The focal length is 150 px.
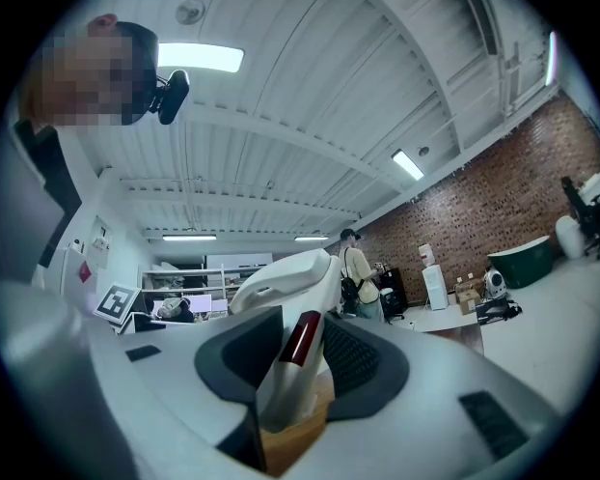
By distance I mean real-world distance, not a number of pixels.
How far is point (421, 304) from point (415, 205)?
2144mm

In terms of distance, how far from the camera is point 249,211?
9.463 ft

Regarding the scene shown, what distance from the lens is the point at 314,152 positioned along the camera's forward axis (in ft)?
5.987

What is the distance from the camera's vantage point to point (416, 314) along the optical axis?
209.5cm

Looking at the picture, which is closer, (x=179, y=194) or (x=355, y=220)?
(x=179, y=194)

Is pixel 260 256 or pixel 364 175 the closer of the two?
pixel 364 175

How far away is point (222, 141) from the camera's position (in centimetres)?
139.4

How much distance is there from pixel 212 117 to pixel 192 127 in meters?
0.342

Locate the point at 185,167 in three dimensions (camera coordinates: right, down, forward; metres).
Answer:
(-1.523, -0.955, 1.531)

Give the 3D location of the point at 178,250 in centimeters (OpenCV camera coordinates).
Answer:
(-316.3, 28.5, 318.5)

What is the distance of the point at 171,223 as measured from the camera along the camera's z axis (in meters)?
2.584

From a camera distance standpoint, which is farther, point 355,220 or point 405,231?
point 355,220

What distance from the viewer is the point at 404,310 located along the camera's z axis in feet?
8.208

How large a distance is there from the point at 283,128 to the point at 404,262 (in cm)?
339.2

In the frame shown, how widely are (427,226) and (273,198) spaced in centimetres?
316.3

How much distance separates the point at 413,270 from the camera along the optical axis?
264.3cm

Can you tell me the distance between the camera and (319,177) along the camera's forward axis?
7.614 ft

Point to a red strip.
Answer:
(303,339)
